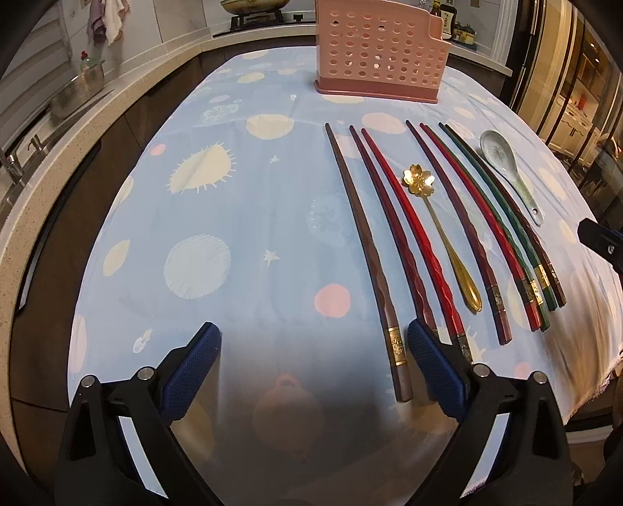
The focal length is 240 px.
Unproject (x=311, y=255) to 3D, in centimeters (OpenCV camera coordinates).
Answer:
(-0.1, 0.2, 14.1)

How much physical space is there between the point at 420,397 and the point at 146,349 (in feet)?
0.51

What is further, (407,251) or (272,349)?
(407,251)

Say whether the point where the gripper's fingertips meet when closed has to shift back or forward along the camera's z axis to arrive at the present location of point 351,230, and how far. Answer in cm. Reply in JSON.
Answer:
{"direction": "forward", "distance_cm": 1.9}

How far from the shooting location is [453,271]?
13.4 cm

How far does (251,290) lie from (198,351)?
4.9 cm

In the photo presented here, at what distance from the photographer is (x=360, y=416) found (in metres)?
0.09

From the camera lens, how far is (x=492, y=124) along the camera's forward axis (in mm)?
256

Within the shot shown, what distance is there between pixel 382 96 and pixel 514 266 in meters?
0.27

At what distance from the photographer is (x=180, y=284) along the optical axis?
132 mm

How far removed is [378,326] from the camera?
0.387 feet

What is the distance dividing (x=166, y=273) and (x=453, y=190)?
0.730ft

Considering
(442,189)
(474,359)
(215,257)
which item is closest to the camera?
(474,359)

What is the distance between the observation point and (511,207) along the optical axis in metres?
0.16

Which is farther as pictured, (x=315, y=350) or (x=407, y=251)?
(x=407, y=251)

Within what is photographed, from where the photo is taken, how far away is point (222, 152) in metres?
0.20

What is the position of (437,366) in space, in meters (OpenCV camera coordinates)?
(0.049, 0.045, 0.077)

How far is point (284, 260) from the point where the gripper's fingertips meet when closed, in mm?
35

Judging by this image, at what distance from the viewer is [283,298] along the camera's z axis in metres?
0.13

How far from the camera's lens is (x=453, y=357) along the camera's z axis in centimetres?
7.4

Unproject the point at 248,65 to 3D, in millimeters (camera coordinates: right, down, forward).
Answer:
(-132, -390, 373)

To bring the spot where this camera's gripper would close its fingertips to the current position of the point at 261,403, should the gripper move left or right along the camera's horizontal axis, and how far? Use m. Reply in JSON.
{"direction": "left", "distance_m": 0.024}

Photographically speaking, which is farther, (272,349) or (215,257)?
(215,257)

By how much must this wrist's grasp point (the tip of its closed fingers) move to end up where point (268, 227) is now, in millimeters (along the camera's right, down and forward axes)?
(-28, -51, 22)

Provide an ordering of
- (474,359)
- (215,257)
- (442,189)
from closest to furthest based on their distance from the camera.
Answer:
(474,359) < (215,257) < (442,189)

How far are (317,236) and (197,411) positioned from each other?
124mm
